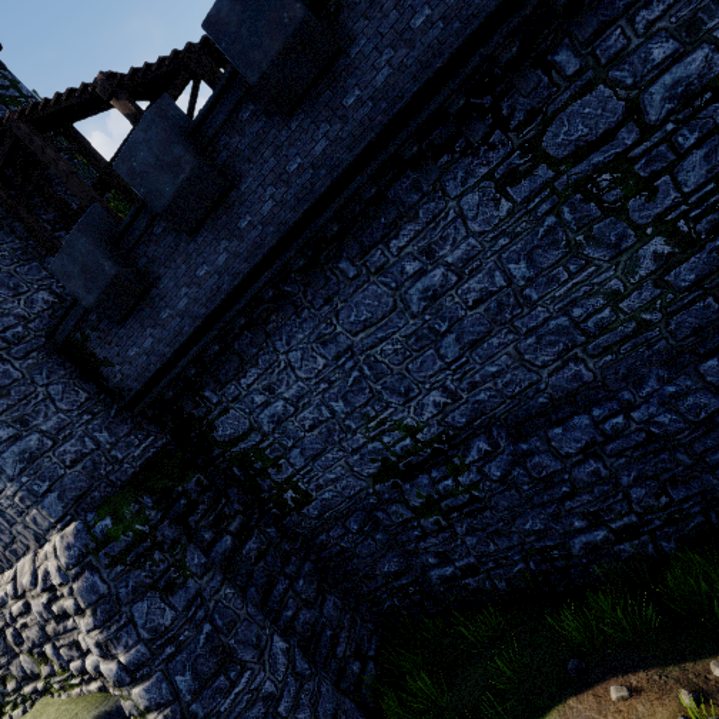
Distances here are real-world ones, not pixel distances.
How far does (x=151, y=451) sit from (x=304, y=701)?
6680mm

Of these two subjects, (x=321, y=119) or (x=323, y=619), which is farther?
(x=323, y=619)

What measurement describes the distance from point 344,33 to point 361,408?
7299 millimetres

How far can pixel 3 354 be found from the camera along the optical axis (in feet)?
33.9

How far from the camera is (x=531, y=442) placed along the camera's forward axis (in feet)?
32.3

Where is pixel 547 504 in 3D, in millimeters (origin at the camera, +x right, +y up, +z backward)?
(3999, -3093, -9898)

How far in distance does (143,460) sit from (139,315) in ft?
12.2

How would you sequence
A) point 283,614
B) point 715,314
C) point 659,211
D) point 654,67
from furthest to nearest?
point 283,614 > point 715,314 > point 659,211 > point 654,67

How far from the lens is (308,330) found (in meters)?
10.2

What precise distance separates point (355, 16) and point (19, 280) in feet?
34.0

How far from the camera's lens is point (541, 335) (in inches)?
363

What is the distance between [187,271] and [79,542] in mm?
5941

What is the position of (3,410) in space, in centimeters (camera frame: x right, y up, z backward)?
(-777, -110, -974)

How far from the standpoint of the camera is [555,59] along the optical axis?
731 cm

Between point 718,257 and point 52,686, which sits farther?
point 52,686

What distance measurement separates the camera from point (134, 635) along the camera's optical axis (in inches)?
345

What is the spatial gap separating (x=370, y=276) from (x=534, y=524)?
643cm

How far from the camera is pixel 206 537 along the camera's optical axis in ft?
35.7

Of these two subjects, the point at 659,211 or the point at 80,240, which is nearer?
the point at 659,211

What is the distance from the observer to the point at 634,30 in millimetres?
6982

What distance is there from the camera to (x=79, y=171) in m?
15.0

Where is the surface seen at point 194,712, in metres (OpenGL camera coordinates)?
(-3.08, -6.58, -8.46)

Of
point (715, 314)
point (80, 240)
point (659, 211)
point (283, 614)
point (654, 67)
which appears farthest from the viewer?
point (283, 614)
